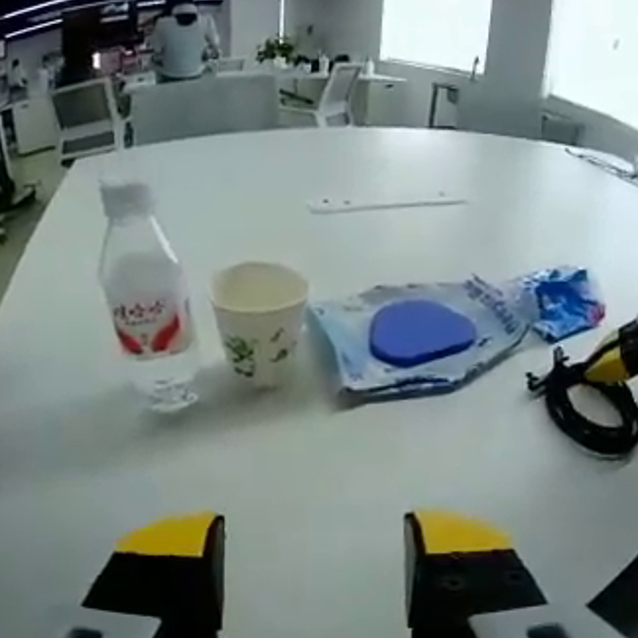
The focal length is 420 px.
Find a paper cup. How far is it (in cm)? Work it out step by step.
Position in the image: (256, 298)
Edge pixels: (258, 262), (258, 386)
Span in the image = 386 - 262 = 124 px
Physical span ≈ 9.5 cm
Depth = focal length × physical span / span in the image = 420 × 9.5 / 124 = 32.2 cm
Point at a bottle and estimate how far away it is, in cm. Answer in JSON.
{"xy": [142, 278], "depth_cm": 22.8}
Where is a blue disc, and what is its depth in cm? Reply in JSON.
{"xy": [414, 329], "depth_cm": 37.1}
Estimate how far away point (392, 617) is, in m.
0.191
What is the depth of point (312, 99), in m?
3.669
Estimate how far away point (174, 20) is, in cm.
197.2
